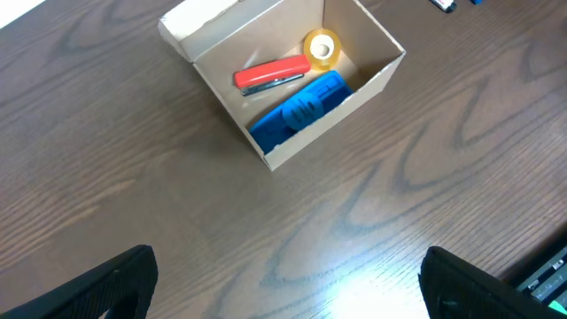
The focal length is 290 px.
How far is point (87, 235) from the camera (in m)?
0.383
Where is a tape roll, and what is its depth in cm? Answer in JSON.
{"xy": [322, 45], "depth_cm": 40.1}
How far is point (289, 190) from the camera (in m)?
0.379
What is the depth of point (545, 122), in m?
0.377
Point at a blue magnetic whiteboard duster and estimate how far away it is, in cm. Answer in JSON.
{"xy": [323, 94], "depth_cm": 37.7}
